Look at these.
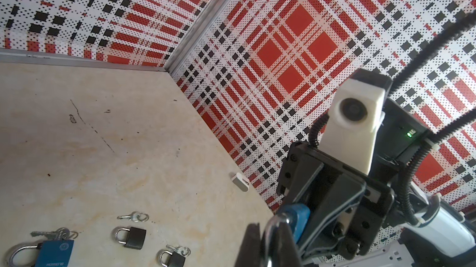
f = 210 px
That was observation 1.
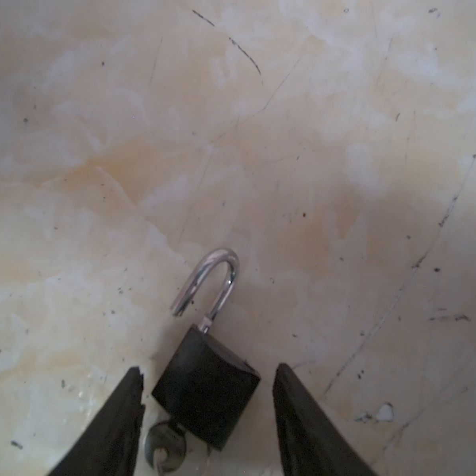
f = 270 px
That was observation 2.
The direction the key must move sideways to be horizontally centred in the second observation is right.
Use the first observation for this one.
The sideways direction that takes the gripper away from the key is right.
